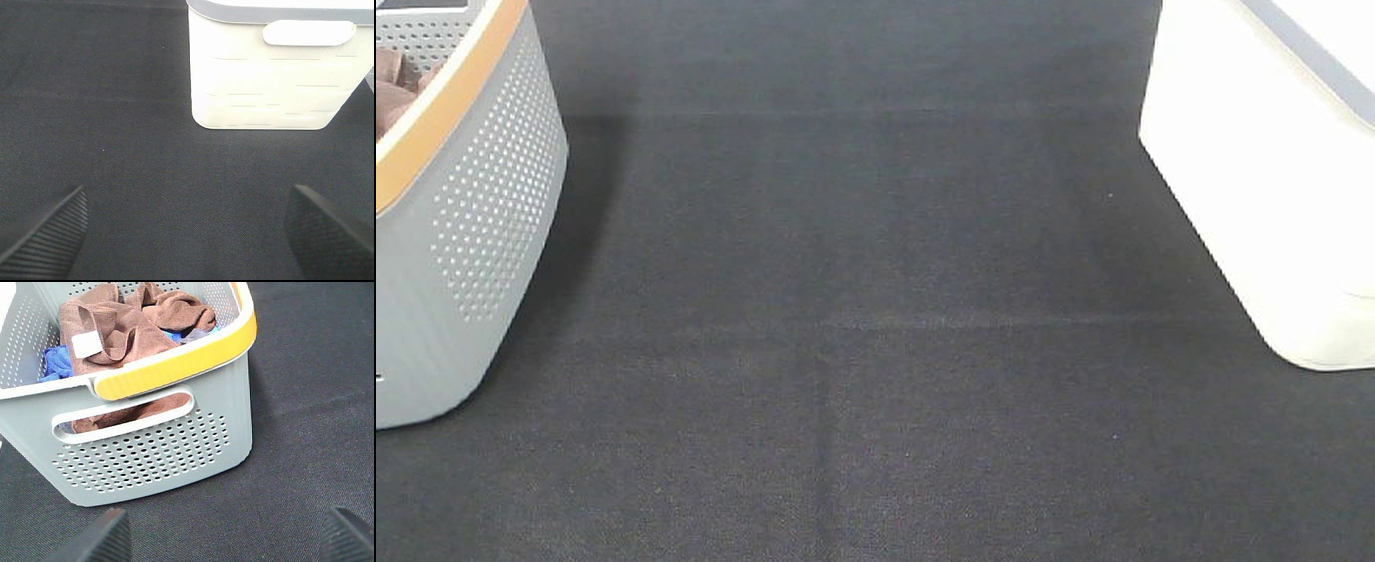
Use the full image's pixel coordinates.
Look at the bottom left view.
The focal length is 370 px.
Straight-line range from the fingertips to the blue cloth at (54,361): 44.8 centimetres.
